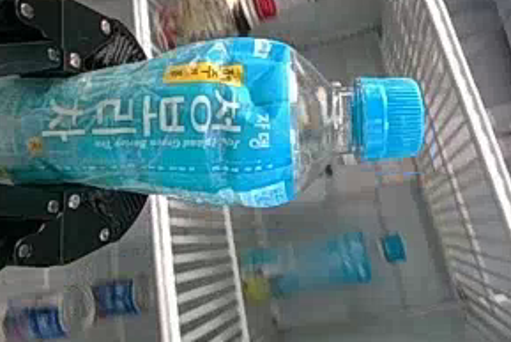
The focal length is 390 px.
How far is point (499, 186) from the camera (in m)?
0.290
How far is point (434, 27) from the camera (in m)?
0.334
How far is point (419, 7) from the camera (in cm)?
37.2
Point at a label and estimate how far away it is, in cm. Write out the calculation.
Pixel: (114, 293)
Edge pixels: (113, 283), (118, 314)
Span in pixels = sqrt((118 - 113)^2 + (314 - 283)^2) = 31 px
Actual span ≈ 4.1 cm
Distance from the camera = focal length * actual span / span in pixels = 390 * 4.1 / 31 = 51.6 cm
